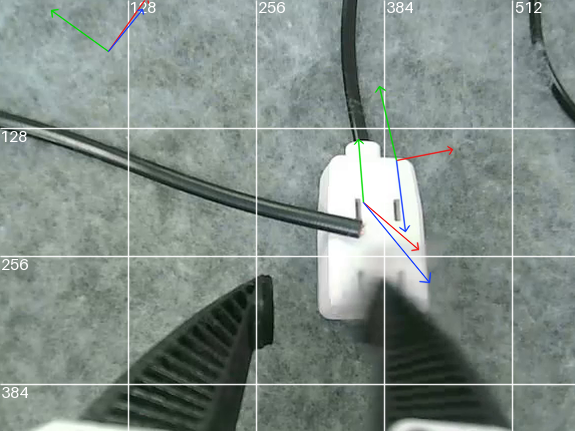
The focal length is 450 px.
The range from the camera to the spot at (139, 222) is 14.3 cm.
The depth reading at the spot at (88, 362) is 13.5 cm.
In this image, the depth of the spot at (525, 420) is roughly 14.7 cm.
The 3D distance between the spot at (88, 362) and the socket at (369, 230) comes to 9.0 cm.
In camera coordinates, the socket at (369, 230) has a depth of 13.2 cm.
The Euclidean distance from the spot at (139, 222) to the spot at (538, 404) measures 14.4 cm.
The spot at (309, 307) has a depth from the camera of 14.5 cm.
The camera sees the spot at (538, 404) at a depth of 14.9 cm.
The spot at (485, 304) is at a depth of 15.2 cm.
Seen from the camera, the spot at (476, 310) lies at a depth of 15.2 cm.
